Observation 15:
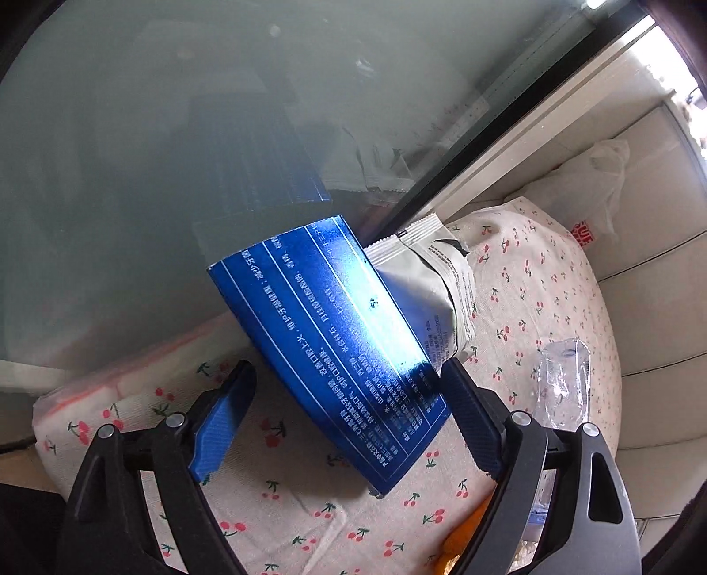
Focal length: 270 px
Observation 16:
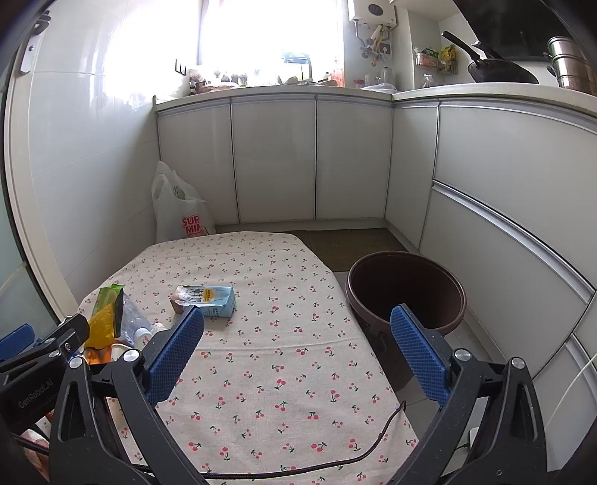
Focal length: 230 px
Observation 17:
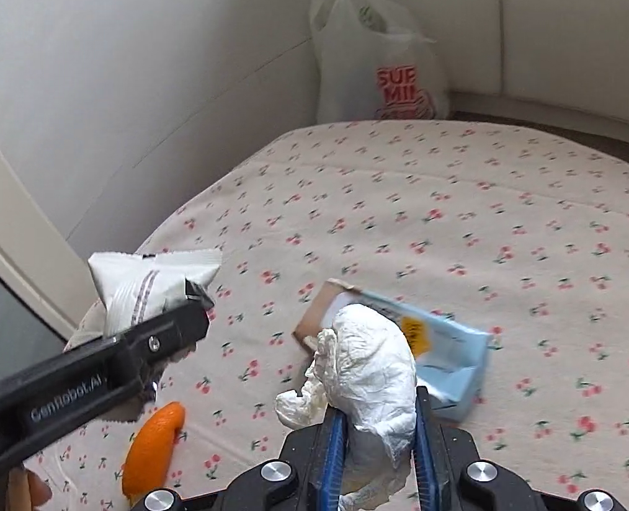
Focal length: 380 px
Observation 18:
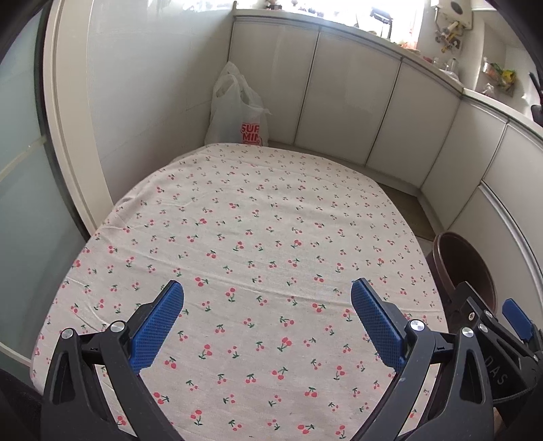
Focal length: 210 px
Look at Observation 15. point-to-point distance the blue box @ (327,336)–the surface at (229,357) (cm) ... 5.9
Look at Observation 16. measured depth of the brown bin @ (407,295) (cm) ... 54.4
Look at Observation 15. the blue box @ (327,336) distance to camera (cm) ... 8.9
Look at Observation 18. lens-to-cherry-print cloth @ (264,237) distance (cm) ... 32.2
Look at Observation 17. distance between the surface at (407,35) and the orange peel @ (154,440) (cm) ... 79.2
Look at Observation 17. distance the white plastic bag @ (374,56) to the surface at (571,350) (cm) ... 70.3
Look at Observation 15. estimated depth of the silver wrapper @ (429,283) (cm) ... 13.1
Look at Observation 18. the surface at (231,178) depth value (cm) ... 42.0
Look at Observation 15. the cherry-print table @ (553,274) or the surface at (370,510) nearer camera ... surface at (370,510)
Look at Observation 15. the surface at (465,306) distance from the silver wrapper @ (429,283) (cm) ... 3.5
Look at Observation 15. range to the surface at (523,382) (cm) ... 19.1
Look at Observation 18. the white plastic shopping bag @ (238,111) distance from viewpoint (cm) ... 76.9
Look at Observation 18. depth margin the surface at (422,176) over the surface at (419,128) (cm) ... 16.9
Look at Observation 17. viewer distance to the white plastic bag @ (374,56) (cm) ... 71.9
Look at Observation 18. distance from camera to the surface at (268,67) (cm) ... 77.4
